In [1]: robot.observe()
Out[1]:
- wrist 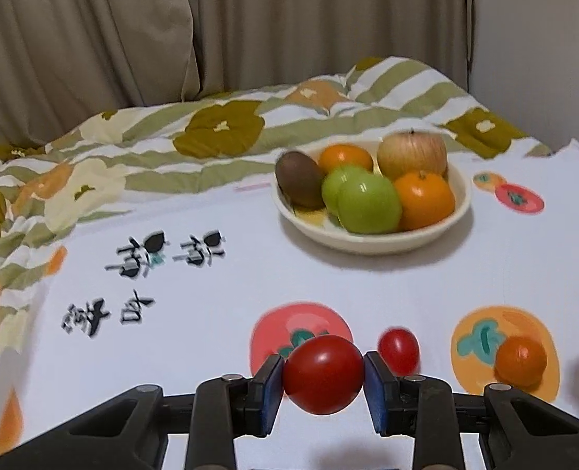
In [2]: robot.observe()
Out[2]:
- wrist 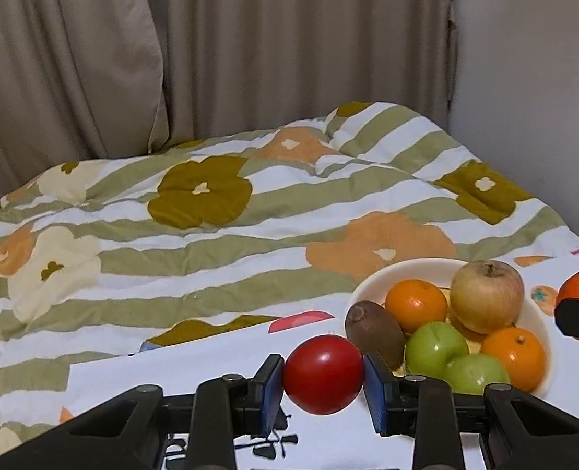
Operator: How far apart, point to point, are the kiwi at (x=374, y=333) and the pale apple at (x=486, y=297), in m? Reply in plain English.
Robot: 0.109 m
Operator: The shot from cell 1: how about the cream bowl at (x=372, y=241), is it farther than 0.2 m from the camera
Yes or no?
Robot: Yes.
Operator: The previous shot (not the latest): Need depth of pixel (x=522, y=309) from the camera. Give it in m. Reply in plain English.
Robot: The depth is 0.271 m.
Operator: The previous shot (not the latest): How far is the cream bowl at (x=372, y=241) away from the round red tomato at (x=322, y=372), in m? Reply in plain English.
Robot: roughly 0.187 m
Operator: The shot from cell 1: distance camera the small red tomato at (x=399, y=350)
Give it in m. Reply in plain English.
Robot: Approximately 0.235 m.
